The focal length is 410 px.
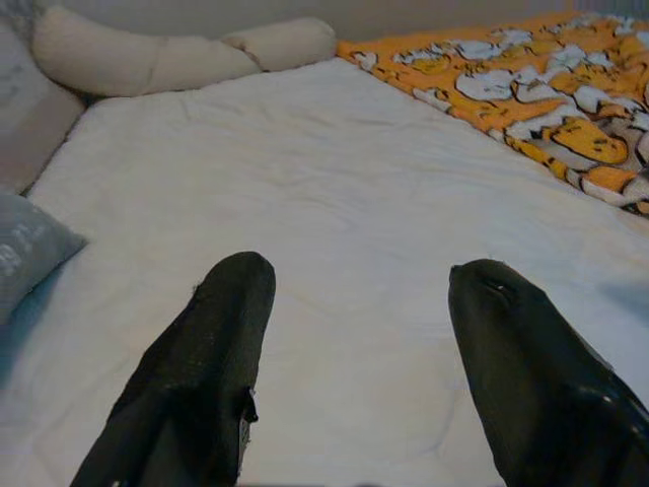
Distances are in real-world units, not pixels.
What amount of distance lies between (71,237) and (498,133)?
630mm

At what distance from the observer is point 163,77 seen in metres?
1.01

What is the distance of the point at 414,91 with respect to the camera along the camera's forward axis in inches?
33.61

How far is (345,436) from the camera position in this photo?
0.938ft

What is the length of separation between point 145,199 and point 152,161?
0.14 m

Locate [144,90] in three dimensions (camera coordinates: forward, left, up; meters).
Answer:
(1.015, 0.459, 0.382)

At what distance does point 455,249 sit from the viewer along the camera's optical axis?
44.5 centimetres

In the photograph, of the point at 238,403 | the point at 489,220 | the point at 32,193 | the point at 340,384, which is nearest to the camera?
the point at 238,403

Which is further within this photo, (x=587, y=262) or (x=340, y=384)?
(x=587, y=262)

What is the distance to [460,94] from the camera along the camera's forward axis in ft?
2.65

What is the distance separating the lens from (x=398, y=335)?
0.36 meters

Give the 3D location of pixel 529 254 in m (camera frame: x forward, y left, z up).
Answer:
(0.428, -0.211, -0.011)

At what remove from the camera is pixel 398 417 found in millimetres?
296

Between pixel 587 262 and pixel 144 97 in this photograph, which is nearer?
pixel 587 262

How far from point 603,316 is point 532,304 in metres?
0.35

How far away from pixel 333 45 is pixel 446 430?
1133mm

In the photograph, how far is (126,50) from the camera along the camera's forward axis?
3.231 feet

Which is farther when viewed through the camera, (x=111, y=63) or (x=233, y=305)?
(x=111, y=63)

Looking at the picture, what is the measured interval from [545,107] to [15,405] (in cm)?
81.7

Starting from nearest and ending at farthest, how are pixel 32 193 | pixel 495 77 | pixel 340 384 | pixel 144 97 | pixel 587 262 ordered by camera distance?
pixel 340 384 < pixel 587 262 < pixel 32 193 < pixel 495 77 < pixel 144 97

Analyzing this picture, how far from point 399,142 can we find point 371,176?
124 mm

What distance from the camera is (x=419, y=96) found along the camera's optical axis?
0.83 meters

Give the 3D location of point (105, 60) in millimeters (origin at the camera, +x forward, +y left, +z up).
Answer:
(967, 530, 437)
